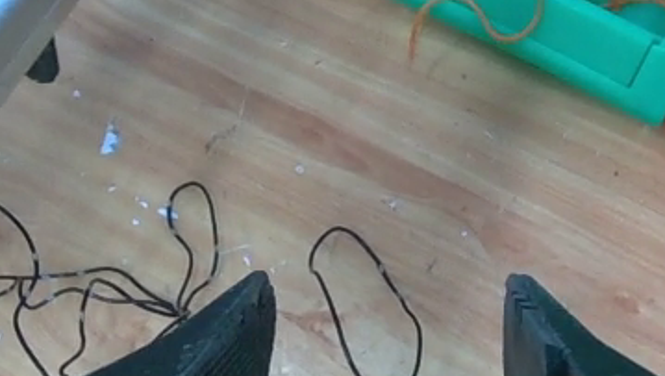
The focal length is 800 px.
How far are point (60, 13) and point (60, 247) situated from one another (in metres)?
0.20

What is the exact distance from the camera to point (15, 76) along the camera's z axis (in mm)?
134

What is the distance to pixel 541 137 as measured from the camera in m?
0.30

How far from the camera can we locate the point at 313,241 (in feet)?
1.00

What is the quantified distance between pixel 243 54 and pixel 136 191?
7.1cm

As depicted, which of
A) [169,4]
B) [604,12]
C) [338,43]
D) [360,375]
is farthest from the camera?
[169,4]

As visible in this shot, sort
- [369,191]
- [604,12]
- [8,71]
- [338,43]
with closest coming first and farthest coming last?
[8,71] < [604,12] < [369,191] < [338,43]

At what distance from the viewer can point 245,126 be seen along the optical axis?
32.6 centimetres

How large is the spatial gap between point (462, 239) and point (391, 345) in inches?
1.83

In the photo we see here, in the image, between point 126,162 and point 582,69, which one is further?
point 126,162

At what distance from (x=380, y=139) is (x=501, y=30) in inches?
2.54

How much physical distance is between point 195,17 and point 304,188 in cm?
9.4

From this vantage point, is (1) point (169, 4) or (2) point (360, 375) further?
(1) point (169, 4)

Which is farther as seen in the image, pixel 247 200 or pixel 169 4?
pixel 169 4

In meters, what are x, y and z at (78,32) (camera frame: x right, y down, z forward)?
(-0.108, -0.067, 0.356)

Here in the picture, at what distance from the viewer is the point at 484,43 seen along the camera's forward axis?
0.32m

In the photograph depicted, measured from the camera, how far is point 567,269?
0.924 feet

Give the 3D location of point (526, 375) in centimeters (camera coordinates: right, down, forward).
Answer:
(2.8, 2.7, 11.2)

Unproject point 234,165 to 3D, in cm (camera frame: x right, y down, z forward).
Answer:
(-3.8, -0.9, 32.1)

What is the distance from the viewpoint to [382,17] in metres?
0.33

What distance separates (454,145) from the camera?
0.31m

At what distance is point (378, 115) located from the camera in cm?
31.6

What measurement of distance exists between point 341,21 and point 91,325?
0.15m
